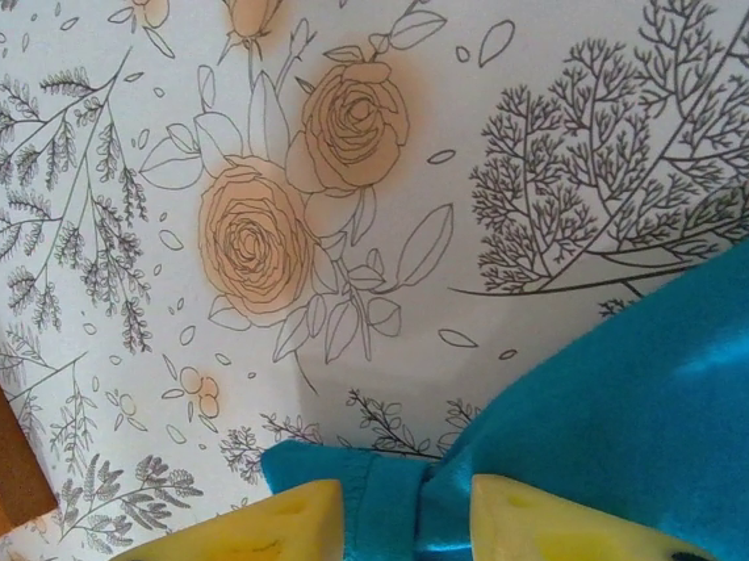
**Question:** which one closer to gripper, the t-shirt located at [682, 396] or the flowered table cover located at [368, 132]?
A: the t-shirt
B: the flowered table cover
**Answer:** A: the t-shirt

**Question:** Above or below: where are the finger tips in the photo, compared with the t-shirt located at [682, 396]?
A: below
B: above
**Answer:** A: below

